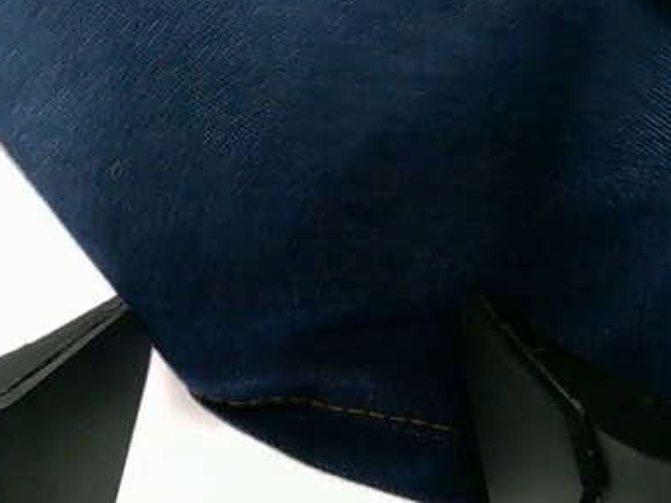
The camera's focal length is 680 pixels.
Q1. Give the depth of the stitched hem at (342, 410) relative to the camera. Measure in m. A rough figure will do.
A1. around 0.15 m

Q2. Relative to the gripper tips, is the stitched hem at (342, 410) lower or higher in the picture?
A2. lower

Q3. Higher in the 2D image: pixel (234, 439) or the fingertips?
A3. the fingertips

